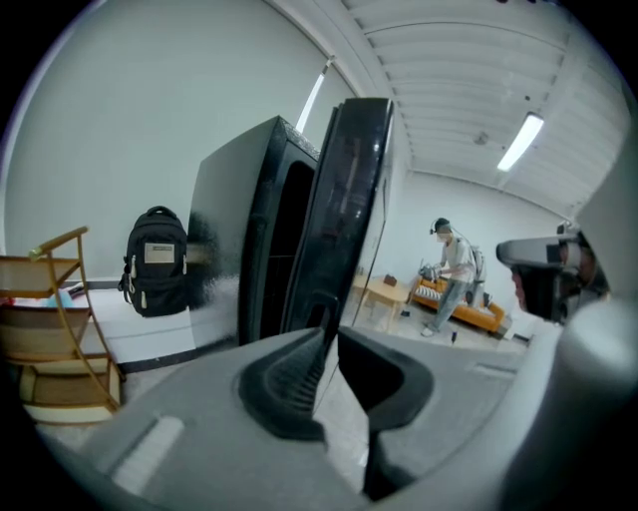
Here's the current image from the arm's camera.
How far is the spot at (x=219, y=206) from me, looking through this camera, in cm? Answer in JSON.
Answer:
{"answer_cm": 18.2}
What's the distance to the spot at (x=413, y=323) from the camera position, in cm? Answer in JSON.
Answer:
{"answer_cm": 189.7}
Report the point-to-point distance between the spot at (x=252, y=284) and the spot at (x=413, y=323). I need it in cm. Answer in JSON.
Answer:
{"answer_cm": 241.8}
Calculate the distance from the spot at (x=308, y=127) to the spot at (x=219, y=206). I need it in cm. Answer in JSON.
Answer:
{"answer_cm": 128.7}
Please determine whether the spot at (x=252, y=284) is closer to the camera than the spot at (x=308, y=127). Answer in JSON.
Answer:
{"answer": true}
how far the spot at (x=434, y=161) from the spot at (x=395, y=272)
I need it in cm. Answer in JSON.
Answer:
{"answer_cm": 256.4}
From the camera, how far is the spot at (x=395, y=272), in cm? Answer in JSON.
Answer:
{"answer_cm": 317.6}
